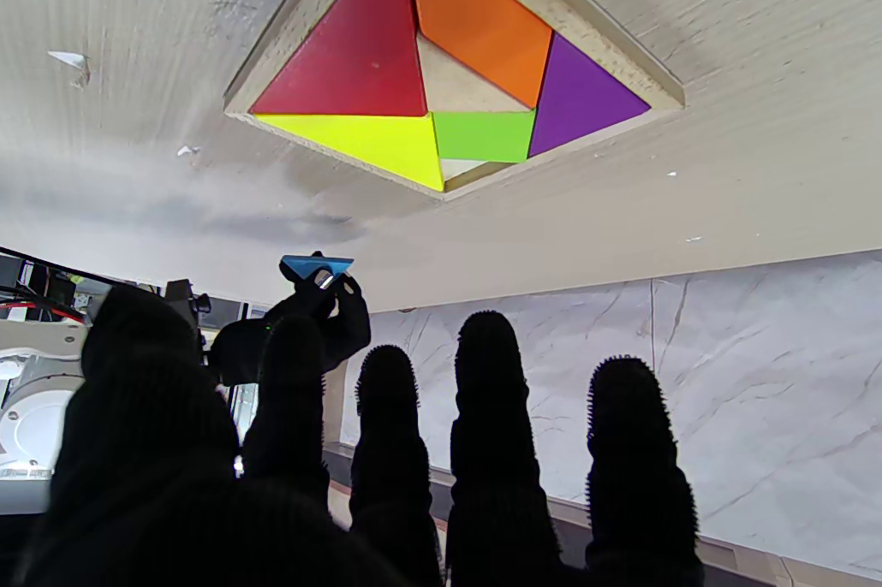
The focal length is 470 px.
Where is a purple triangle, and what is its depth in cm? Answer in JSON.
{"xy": [588, 102], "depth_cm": 20.9}
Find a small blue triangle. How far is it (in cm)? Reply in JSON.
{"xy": [302, 264], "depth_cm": 40.9}
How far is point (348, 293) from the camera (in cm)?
41.3
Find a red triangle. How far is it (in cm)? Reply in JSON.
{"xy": [352, 74], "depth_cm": 20.5}
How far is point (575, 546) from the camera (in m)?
0.59
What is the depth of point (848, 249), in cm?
36.7
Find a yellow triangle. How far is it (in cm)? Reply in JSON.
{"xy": [390, 143], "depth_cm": 26.2}
